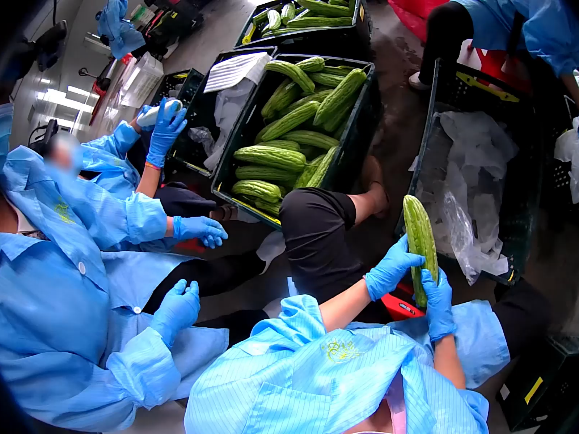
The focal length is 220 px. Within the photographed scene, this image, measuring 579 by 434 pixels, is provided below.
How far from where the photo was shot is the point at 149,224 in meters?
0.472

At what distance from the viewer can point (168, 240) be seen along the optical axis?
80.2 centimetres

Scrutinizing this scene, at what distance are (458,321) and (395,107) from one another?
0.842 m

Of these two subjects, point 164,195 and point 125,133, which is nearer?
point 164,195

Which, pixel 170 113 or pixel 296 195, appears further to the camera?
pixel 170 113

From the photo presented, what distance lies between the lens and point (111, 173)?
61.8 centimetres

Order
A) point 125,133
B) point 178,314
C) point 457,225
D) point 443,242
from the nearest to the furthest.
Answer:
1. point 178,314
2. point 457,225
3. point 443,242
4. point 125,133

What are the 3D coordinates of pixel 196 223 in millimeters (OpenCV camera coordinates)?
(-244, 15, 551)

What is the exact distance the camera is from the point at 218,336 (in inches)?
23.59

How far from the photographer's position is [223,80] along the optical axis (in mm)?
821

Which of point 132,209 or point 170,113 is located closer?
point 132,209

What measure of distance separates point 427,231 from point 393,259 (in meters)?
0.097

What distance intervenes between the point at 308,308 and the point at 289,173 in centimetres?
46.0

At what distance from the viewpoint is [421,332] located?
0.397 metres

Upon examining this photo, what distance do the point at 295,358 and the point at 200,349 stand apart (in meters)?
0.425

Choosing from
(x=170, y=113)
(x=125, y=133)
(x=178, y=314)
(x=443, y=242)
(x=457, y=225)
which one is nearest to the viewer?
(x=178, y=314)

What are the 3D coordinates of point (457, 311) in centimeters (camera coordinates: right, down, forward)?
(39.4, 22.5, 38.3)

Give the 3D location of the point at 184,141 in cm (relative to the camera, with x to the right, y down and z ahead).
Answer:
(-54.5, -38.4, 101.1)

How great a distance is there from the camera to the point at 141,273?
1.626 feet

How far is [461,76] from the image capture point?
1.460 ft

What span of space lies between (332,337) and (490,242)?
63.9 cm

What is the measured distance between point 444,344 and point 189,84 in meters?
1.537

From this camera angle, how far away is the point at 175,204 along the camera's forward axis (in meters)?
0.646
